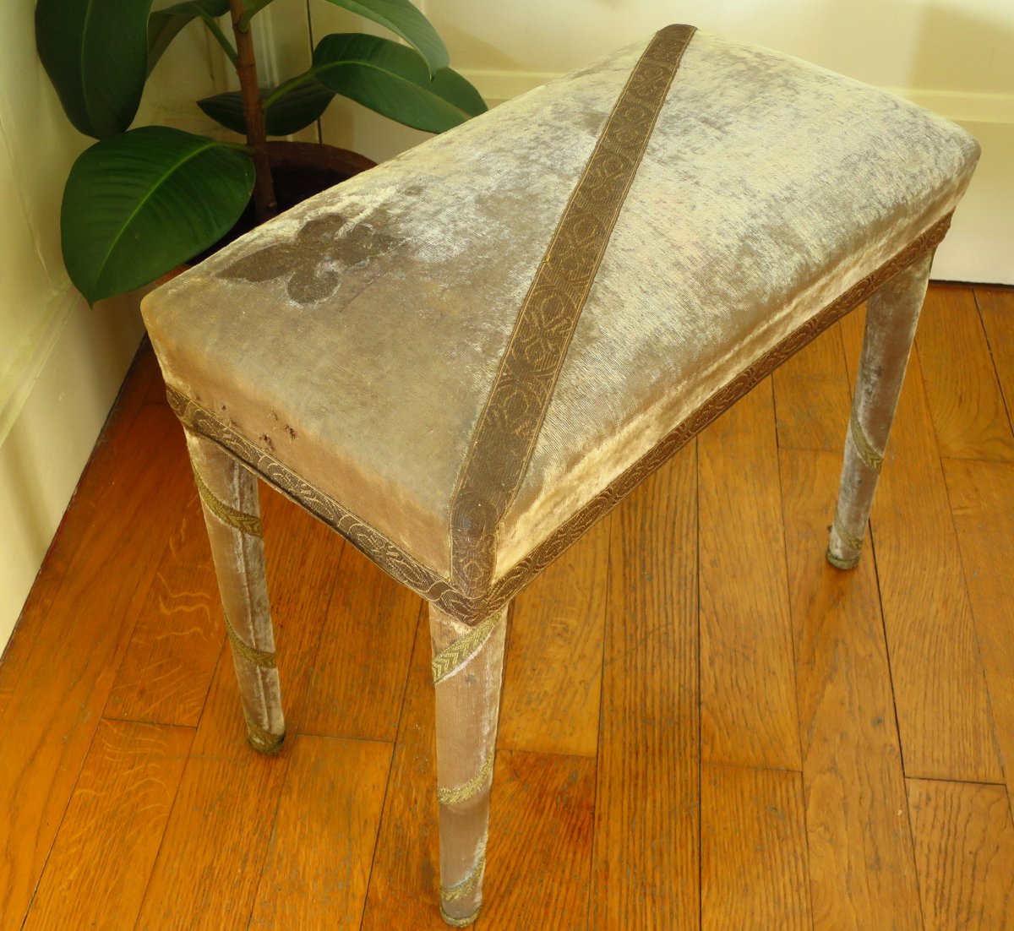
Q1. For my lab report, what is the width of the hardwood plank @ 927,602?
A1. ~0.3 ft.

Q2. what is distance between the tapered stool leg @ 242,585 and the hardwood plank @ 927,602
A2. ~2.2 ft.

Q3. Depth of the tapered stool leg @ 242,585 from the viewer?
A3. ~4.3 ft.

Q4. Could you tell me whether the diagonal gold ribbon would fit into a gap 0.21 ft wide?
A4. Yes.

Q5. how far away is the diagonal gold ribbon from the camera in this shot
A5. ~3.7 ft.

